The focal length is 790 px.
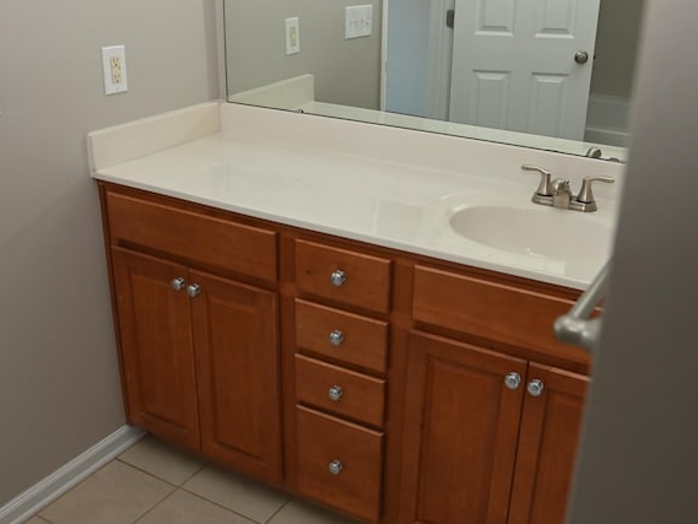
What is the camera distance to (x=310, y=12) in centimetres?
230

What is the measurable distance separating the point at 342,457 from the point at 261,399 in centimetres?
26

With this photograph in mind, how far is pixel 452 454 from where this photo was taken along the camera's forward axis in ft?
5.70

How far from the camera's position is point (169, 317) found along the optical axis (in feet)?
6.78

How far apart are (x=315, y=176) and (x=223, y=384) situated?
59cm

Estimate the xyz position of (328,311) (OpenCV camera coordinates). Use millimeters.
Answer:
(-47, 110, 1774)

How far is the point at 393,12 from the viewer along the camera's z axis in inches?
83.8

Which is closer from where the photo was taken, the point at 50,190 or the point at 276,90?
the point at 50,190

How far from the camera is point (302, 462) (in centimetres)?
198

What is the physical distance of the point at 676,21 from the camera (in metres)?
0.58

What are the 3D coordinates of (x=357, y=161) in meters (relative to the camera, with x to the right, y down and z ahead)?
(0.02, -0.27, 2.15)

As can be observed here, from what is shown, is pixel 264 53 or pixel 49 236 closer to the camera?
pixel 49 236

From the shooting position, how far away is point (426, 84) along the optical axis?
2.10 meters

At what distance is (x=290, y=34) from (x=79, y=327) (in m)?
1.02

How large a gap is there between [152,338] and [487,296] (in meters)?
1.00

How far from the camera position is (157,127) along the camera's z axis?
2179mm

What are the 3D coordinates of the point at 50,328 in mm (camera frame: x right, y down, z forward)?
(-759, 169, 2023)

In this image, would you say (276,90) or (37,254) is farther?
(276,90)

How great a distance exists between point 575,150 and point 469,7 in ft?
1.48

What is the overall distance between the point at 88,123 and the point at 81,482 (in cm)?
99

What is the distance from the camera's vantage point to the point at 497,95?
200cm
